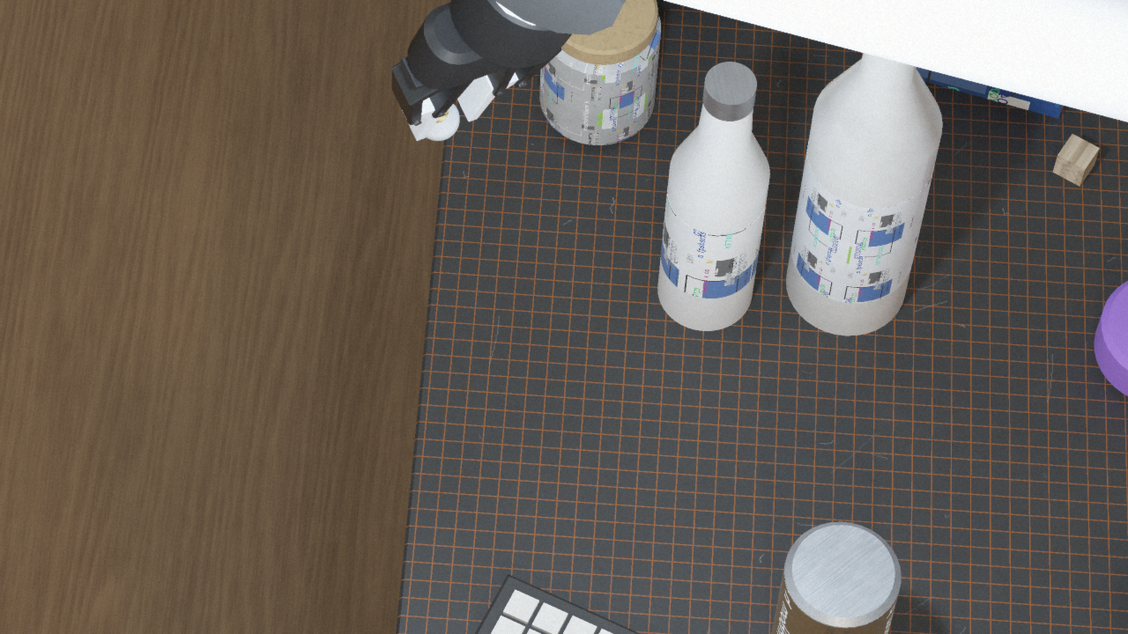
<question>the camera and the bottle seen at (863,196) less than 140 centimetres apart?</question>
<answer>No</answer>
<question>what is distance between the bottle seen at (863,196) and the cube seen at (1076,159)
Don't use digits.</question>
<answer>Twenty-four centimetres</answer>
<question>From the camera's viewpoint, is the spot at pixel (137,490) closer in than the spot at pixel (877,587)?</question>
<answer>No</answer>
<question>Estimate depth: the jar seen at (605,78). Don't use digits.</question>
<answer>Two hundred eight centimetres</answer>
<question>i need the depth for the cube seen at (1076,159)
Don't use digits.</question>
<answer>Two hundred fourteen centimetres</answer>
